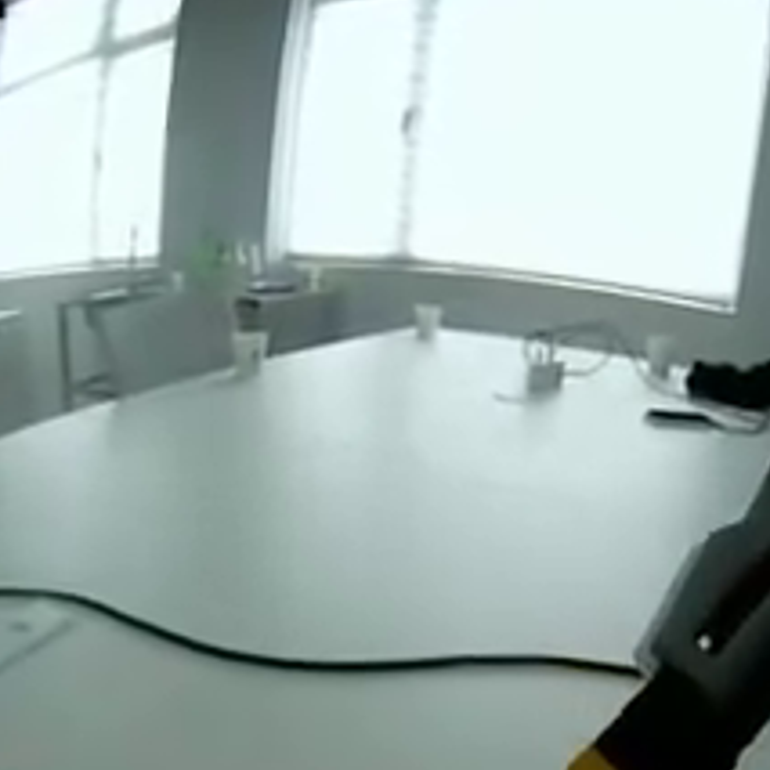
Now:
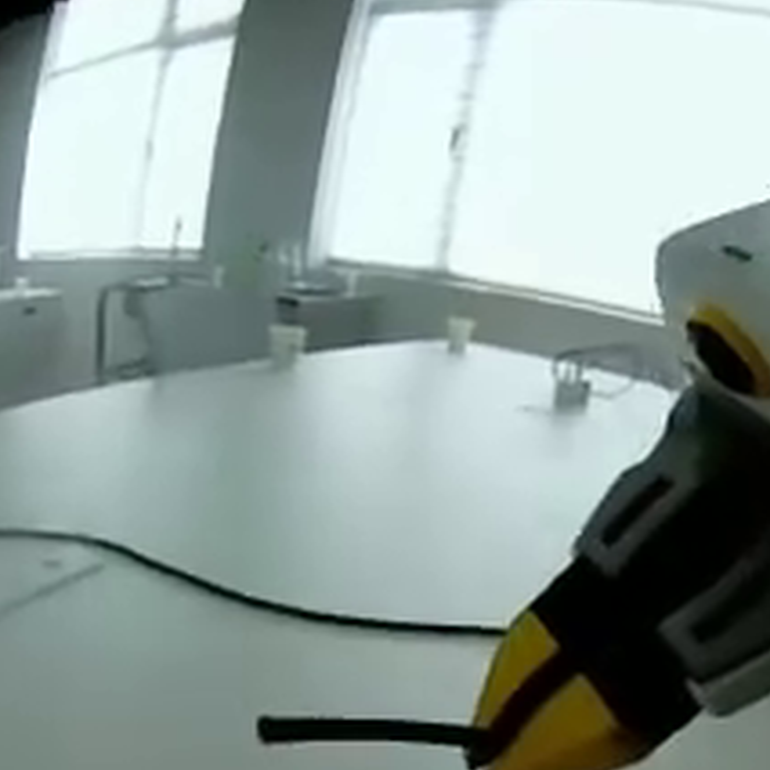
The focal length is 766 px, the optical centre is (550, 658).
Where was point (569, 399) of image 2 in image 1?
[543, 383]
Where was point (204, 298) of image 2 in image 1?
[164, 308]
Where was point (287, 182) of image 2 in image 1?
[240, 181]
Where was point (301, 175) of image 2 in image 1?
[254, 172]
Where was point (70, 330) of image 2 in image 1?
[33, 349]
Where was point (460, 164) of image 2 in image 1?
[414, 147]
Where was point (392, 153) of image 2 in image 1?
[344, 143]
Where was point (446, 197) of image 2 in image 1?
[402, 181]
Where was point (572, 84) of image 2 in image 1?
[522, 59]
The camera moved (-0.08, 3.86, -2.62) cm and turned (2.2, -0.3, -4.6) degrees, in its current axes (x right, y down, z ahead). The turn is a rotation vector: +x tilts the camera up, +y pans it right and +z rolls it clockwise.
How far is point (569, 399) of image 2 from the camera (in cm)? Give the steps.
Match in image 1: (543, 383)
Lens distortion: too large to triangulate
Estimated depth ≈ 144.7 cm
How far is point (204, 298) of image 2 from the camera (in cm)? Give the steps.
Match in image 1: (164, 308)
Lens distortion: too large to triangulate
Estimated depth ≈ 138.4 cm
